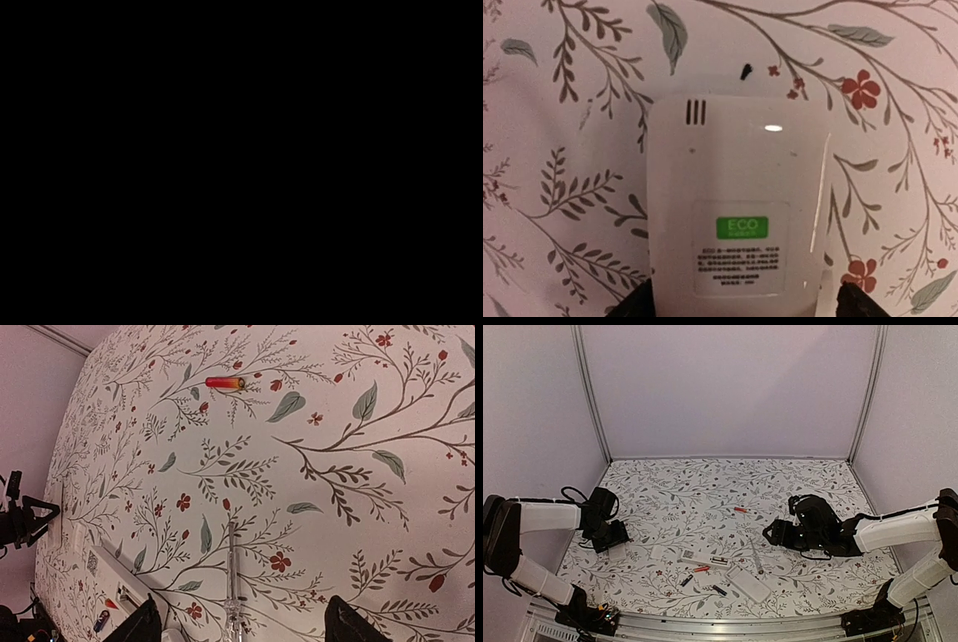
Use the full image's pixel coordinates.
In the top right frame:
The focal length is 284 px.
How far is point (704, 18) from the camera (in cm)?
9.1
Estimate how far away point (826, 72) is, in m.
0.097
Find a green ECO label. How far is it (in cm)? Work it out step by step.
Location: (737, 226)
Edge pixels: (716, 228), (768, 228)
Apparent span = 768 - 716 = 52 px
Real span ≈ 1.5 cm
Depth = focal length × real span / apparent span = 284 × 1.5 / 52 = 8.2 cm
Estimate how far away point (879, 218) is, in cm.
10.3
